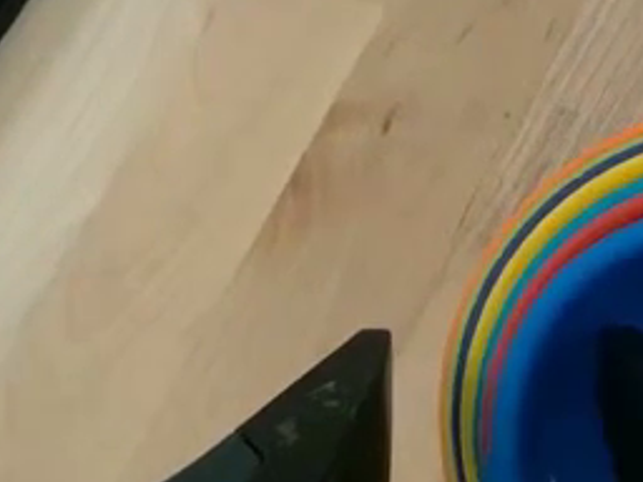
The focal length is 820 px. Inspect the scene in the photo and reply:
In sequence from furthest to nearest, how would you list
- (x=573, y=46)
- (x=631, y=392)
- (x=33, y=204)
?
1. (x=33, y=204)
2. (x=573, y=46)
3. (x=631, y=392)

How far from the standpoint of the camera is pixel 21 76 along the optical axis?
0.208 metres

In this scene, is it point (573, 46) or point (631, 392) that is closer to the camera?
point (631, 392)

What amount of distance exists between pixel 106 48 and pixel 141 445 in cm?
9.3

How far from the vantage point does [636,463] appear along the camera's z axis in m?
0.090

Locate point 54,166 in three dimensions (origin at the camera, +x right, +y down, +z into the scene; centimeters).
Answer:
(-6.1, -1.7, 19.7)

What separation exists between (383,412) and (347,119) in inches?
3.68

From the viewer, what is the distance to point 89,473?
0.172 m

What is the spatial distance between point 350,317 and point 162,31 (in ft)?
0.279

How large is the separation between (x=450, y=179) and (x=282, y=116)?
0.134 ft

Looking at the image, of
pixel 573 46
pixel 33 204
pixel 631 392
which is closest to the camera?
pixel 631 392

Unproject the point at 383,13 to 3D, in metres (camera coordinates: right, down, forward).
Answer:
(0.014, -0.049, 0.175)

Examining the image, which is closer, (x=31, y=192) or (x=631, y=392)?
(x=631, y=392)

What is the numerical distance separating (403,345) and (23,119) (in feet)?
0.363

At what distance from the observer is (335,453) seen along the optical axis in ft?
0.234

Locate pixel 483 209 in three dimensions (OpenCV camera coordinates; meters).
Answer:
(0.032, -0.006, 0.155)

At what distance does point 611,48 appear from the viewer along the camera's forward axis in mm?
154

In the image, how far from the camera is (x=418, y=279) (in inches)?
6.15

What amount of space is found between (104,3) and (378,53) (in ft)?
0.241

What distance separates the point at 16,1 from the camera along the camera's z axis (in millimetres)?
216

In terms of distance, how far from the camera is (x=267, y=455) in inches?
2.82

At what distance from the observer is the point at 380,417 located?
88mm
